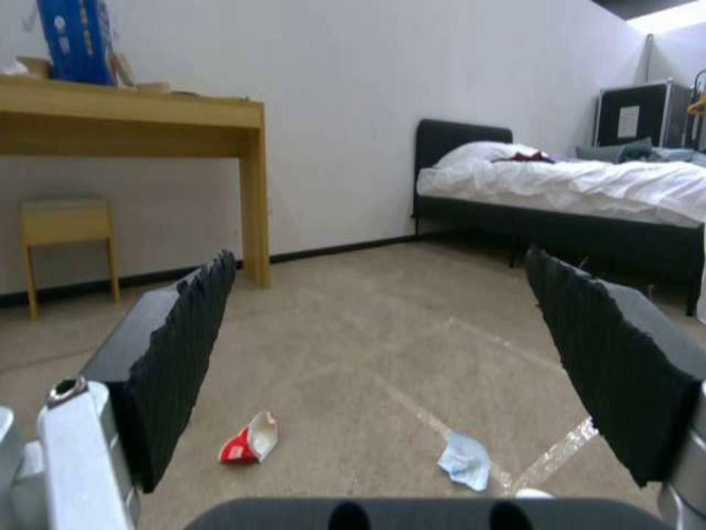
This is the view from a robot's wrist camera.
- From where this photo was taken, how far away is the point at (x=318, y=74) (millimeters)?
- It's about 2616 millimeters away.
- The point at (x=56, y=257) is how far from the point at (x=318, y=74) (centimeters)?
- It comes to 181.0 centimeters.
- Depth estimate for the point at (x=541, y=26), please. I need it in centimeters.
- It's 413.6 centimeters away.
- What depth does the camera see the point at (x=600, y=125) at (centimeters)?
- It's 509.8 centimeters away.
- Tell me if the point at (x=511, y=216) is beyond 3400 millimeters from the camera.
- no
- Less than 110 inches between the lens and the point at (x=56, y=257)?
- yes
